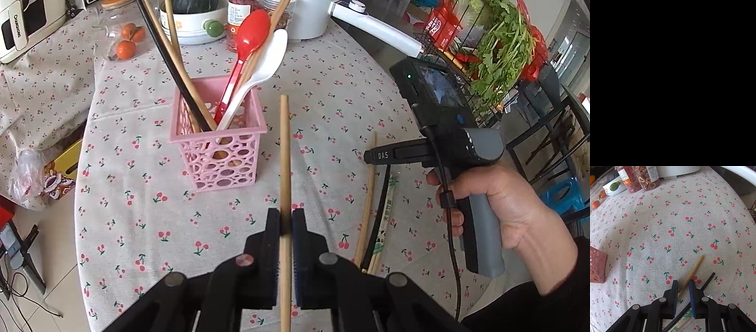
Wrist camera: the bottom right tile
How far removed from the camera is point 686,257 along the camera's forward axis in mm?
133

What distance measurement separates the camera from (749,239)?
0.403ft

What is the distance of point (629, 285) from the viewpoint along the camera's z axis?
0.431ft

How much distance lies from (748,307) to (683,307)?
0.378 ft

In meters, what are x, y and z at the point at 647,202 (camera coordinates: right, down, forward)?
(-0.065, -0.114, 0.190)

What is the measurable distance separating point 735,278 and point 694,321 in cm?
9.3

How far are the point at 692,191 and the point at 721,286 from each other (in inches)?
8.57

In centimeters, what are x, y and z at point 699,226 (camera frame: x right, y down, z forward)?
(4.4, -4.0, 14.8)

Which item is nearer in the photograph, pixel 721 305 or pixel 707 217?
pixel 721 305

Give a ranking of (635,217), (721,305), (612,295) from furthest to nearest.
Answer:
1. (635,217)
2. (612,295)
3. (721,305)

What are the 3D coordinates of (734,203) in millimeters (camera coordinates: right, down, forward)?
(143, -120, 158)

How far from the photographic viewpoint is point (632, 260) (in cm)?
14.6

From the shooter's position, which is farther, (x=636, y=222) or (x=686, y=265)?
(x=636, y=222)

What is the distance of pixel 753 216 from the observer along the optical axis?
0.23 m

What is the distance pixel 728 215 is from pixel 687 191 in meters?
0.11

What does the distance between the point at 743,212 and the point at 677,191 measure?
0.17m

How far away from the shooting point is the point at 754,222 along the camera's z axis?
13.3 centimetres

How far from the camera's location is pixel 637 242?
6.20 inches

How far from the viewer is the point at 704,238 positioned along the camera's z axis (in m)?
0.14

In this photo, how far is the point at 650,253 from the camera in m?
0.14

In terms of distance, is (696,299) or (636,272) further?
(636,272)

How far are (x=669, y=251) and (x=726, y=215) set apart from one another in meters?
0.14

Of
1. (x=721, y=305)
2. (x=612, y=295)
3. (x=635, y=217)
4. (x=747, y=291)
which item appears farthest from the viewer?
(x=635, y=217)
